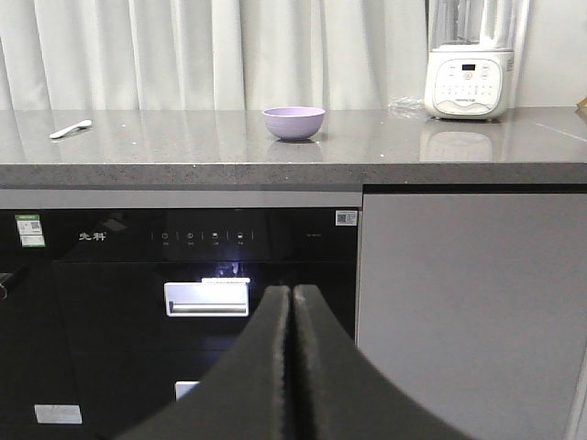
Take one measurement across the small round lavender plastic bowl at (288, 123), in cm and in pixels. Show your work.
Physical span ≈ 11.6 cm
Endpoints: (265, 123), (321, 123)
Apparent span = 321 - 265 = 56 px
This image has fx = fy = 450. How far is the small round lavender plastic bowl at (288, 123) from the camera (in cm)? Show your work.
Distance = focal length * physical span / apparent span = 450 * 11.6 / 56 = 93.2 cm
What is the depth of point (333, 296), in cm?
89.3
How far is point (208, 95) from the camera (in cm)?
140.1
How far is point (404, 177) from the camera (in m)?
0.790
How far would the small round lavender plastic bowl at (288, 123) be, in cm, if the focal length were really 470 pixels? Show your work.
Distance = focal length * physical span / apparent span = 470 * 11.6 / 56 = 97.4 cm
